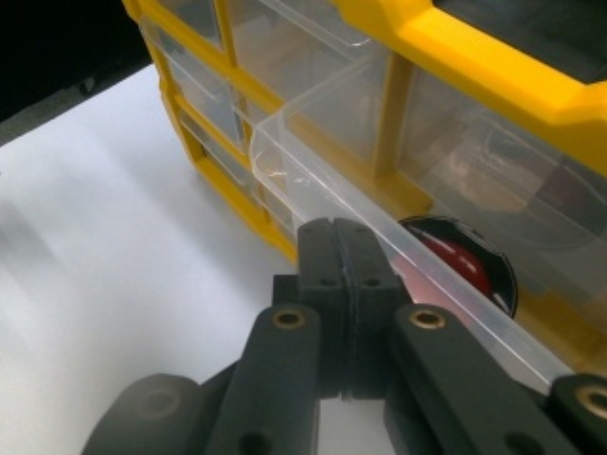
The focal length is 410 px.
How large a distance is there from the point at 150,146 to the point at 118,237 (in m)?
0.134

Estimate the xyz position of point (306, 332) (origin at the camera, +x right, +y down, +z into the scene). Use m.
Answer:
(0.000, 0.017, 0.068)

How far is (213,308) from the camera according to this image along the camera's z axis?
0.405m

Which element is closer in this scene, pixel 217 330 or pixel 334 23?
pixel 334 23

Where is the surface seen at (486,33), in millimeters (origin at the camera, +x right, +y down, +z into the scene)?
(53, -57, 120)

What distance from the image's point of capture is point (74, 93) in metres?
1.563

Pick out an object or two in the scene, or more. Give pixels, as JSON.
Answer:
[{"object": "clear plastic drawer", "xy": [386, 228]}]

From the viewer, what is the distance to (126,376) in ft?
1.226

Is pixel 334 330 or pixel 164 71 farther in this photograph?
pixel 164 71

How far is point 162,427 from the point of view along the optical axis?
0.050 metres

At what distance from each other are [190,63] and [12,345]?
324 millimetres

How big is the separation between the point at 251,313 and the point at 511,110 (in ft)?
1.078

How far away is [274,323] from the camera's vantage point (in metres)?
0.071

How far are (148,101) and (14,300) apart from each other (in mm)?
303

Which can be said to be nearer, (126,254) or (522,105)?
(522,105)

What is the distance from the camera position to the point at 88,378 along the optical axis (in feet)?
1.229

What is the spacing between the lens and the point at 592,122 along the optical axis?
9.7 centimetres

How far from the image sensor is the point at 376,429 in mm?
344
